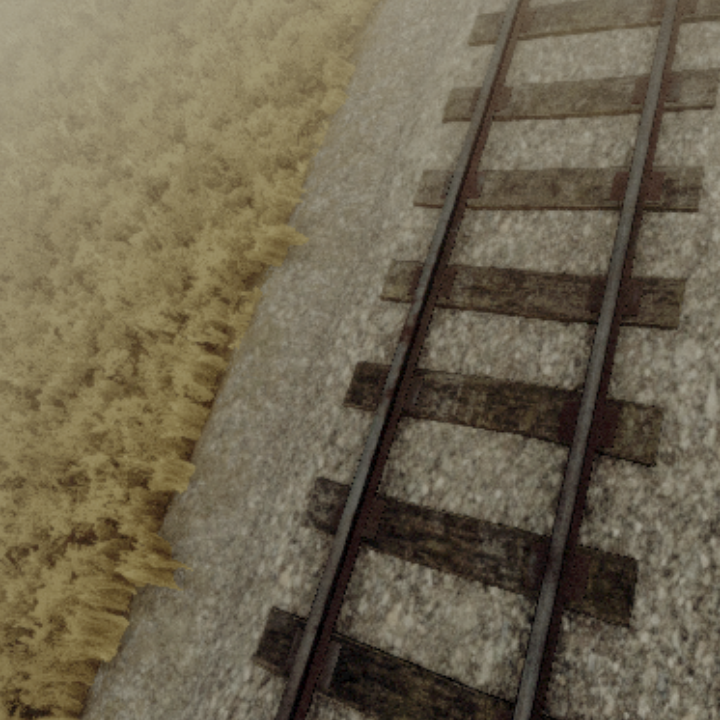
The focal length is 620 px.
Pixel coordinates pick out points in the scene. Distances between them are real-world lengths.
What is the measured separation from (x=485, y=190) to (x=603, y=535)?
3168mm

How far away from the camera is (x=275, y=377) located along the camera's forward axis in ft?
19.7

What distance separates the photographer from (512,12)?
6.11m

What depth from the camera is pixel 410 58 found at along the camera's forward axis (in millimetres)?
7085

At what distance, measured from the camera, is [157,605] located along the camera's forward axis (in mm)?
5547

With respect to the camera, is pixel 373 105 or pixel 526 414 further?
pixel 373 105

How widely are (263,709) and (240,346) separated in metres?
3.39

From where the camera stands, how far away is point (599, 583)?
3879mm

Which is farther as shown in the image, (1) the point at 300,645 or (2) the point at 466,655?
(1) the point at 300,645

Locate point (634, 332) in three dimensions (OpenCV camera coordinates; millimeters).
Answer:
(2064, -203, 4486)

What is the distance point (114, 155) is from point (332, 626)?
774 cm

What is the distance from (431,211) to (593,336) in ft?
6.72

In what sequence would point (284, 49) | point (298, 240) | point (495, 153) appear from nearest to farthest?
point (495, 153) < point (298, 240) < point (284, 49)

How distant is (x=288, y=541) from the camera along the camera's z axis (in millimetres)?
5048

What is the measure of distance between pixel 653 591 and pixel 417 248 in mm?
3415

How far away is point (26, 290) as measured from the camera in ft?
30.8

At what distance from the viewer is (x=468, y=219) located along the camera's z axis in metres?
5.59

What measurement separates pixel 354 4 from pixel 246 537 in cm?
701

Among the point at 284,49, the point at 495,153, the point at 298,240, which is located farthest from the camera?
the point at 284,49

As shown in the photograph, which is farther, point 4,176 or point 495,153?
point 4,176

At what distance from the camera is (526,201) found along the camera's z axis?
5.32m

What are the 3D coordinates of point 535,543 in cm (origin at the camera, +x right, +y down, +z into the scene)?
(121, 125, 414)

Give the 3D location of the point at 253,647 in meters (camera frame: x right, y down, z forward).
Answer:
(-0.79, 2.19, 4.81)
